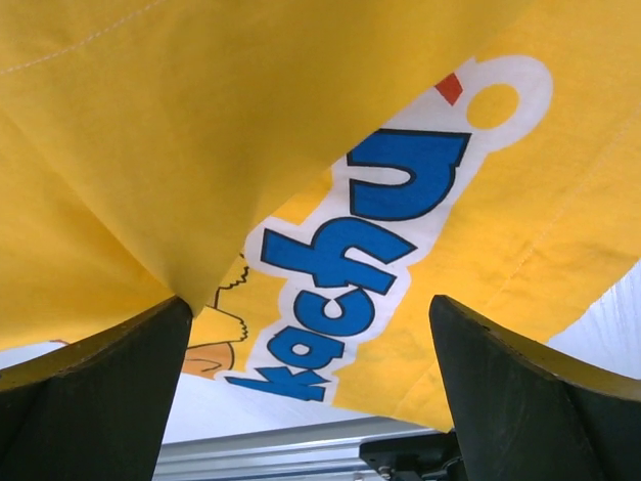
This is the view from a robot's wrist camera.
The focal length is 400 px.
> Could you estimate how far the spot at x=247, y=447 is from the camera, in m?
Close to 0.393 metres.
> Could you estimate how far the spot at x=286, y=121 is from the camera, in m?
Close to 0.142 metres.
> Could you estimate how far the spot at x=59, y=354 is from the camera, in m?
Close to 0.089 metres.
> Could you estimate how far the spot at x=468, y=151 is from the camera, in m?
Close to 0.146 metres.
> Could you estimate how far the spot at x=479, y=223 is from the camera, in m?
Close to 0.169 metres.
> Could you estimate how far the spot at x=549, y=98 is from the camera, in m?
Close to 0.130 metres.
